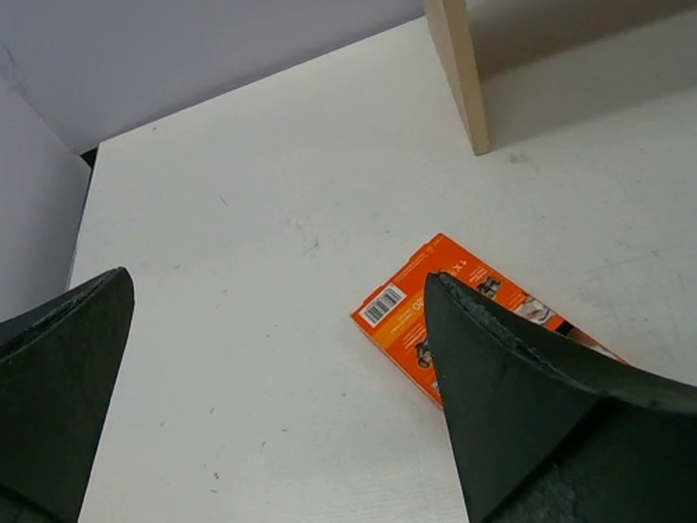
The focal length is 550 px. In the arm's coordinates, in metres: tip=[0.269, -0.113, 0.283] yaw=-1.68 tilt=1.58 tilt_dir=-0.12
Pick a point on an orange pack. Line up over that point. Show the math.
Orange pack: pixel (389, 315)
Spot straight below the gripper: (444, 503)
Error right in the image ≈ -0.017 m
Error up in the image ≈ 0.123 m
Image right, in the arm's axes = (cos(yaw), sin(yaw)) = (cos(-1.68), sin(-1.68)) = (-0.109, -0.994)
Image up, in the arm's axes = (-sin(yaw), cos(yaw)) = (0.994, -0.109)
Move = error right × image right + error up × image up = -0.017 × (-0.109, -0.994) + 0.123 × (0.994, -0.109) = (0.124, 0.003) m
Goal = tip + move = (0.269, -0.113) + (0.124, 0.003) = (0.393, -0.110) m
Distance to move = √(0.124² + 0.003²) = 0.124 m
Lined up before the move (within 0.02 m)? 0.124 ≥ 0.02, so no
